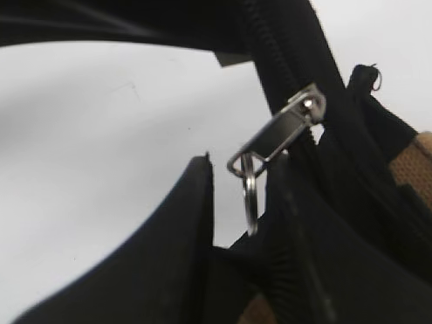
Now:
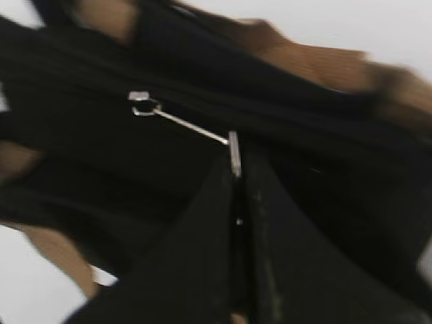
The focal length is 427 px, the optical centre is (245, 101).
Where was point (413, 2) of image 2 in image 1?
out of view
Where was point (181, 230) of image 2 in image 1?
on the gripper
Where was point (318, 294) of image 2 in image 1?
on the gripper
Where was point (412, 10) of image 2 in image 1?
out of view
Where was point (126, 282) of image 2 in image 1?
on the gripper
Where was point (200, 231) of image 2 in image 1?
on the gripper
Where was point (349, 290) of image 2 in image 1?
on the gripper
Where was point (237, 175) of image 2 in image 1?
on the gripper
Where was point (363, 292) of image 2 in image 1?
on the gripper
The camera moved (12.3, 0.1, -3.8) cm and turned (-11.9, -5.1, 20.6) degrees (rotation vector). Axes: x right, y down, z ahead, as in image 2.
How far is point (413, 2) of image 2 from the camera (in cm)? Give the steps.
Match in image 1: out of view, so can't triangulate
Depth by eye ~ 34.6 cm
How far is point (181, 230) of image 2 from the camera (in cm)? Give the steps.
Match in image 1: it moves with the camera, so can't triangulate
Depth by eye ~ 8.3 cm
